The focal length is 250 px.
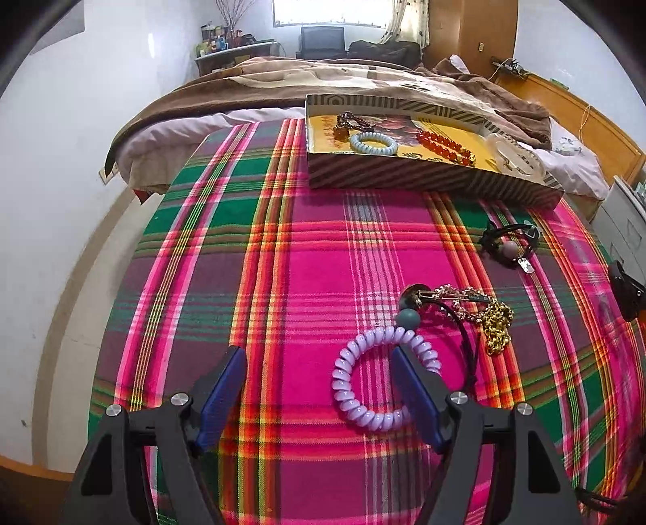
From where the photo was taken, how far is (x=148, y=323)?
0.133 metres

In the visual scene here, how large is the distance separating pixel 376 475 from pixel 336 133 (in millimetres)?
322

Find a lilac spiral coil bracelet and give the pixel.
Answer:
[375,380]

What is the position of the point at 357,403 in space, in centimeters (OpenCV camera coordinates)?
(1.7, 5.6, 10.5)

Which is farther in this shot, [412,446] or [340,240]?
[340,240]

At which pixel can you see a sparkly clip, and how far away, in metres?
(451,292), 0.141 metres

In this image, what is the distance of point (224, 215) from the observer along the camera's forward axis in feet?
0.617

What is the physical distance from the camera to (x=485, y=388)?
10.8cm

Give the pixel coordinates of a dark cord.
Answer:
(408,317)

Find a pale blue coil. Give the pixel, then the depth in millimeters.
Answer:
(373, 143), 253 millimeters

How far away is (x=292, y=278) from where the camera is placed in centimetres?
15.2

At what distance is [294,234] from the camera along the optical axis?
17.3 centimetres

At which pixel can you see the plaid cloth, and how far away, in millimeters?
[282,263], 159 millimeters

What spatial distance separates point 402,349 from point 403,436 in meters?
0.044

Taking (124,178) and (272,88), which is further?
(272,88)

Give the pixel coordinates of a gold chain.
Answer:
(498,327)

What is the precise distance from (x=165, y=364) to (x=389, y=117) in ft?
1.390

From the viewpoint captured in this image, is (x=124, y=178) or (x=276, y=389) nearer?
(x=276, y=389)

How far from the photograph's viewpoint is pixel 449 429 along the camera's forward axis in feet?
0.203

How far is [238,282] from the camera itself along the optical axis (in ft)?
0.494

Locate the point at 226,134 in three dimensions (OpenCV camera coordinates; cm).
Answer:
(-13.5, -21.6, 29.7)

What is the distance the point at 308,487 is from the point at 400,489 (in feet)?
0.143

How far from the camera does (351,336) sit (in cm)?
13.0
